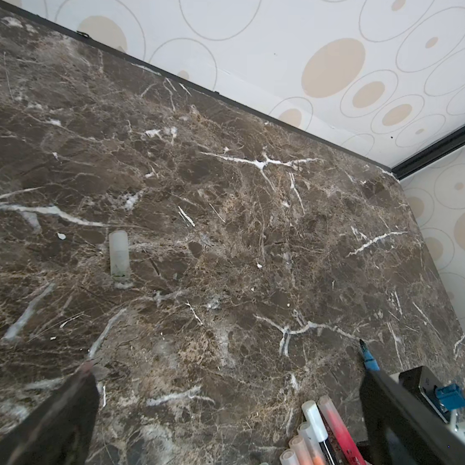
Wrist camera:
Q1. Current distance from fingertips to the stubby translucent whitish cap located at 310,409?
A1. My estimate: 24cm.

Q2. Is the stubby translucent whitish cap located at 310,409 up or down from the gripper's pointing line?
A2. Move the gripper down.

